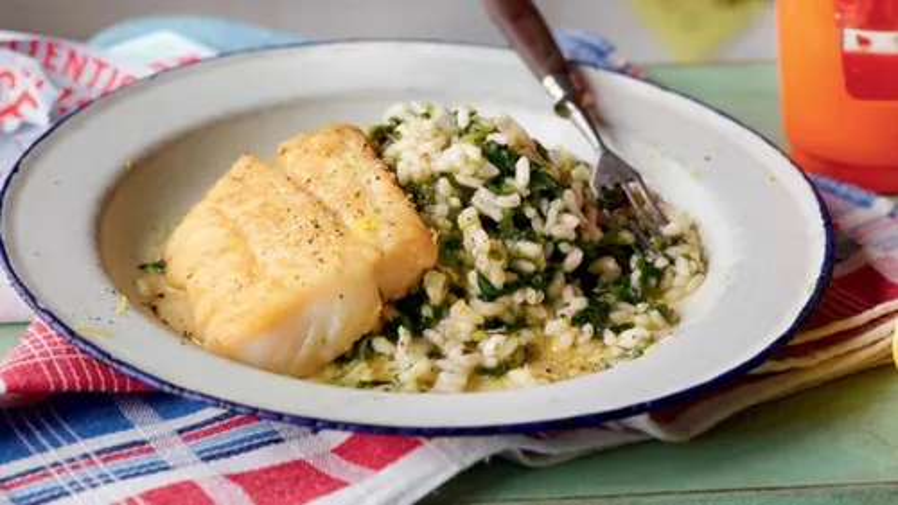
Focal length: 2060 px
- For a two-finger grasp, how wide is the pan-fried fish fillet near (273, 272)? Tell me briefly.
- About 6.6 centimeters across.
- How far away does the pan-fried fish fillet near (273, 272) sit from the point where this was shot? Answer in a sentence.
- The pan-fried fish fillet near (273, 272) sits about 65.1 centimeters away.
